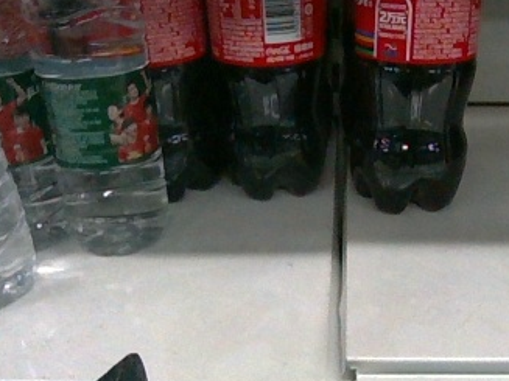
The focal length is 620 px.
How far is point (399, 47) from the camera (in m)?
0.366
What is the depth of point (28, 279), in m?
0.358
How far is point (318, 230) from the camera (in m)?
0.421
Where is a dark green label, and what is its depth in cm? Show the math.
Location: (105, 123)
Edge pixels: (52, 125), (156, 117)
Size in the image = √((156 − 52)² + (125 − 117)²) = 104 px
Real size ≈ 5.7 cm
Distance from the camera = focal length × real size ÷ size in the image = 620 × 5.7 ÷ 104 = 34.0 cm
